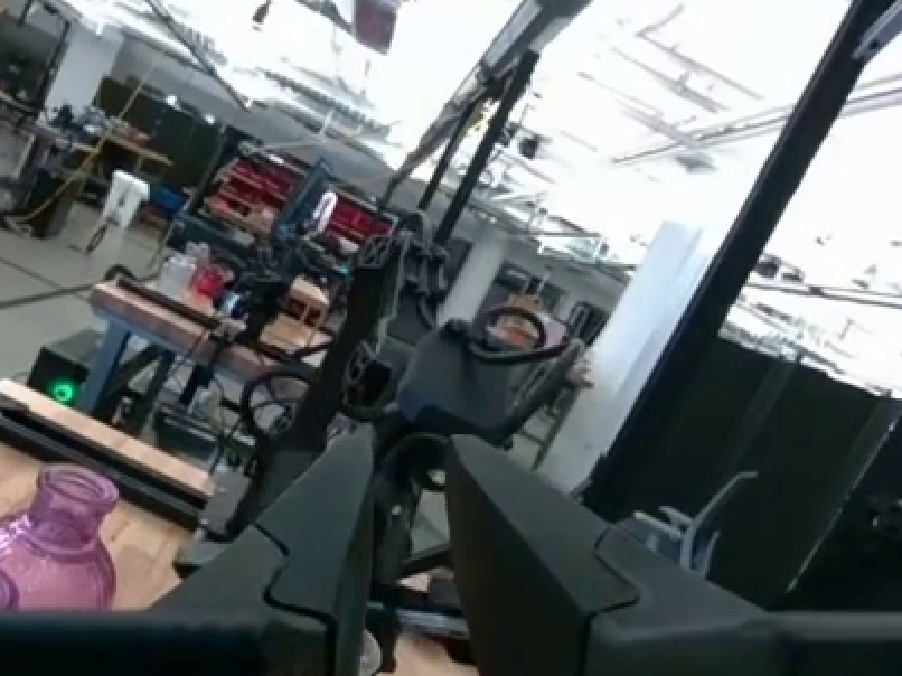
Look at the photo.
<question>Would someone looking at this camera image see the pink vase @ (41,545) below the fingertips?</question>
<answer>yes</answer>
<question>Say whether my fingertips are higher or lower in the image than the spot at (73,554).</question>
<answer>higher</answer>
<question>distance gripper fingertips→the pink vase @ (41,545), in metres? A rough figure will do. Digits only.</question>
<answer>0.20</answer>
